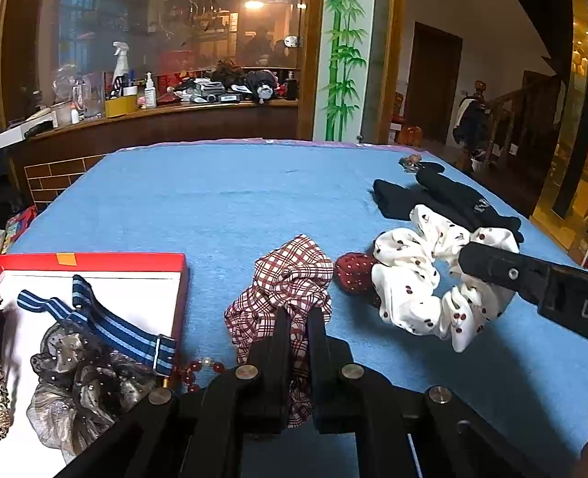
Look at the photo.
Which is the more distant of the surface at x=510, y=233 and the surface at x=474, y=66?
the surface at x=474, y=66

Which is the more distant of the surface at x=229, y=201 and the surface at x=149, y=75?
the surface at x=149, y=75

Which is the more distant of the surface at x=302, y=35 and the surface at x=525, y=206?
the surface at x=525, y=206

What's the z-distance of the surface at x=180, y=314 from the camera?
20.1 centimeters

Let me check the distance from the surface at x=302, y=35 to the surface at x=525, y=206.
234.8 centimeters

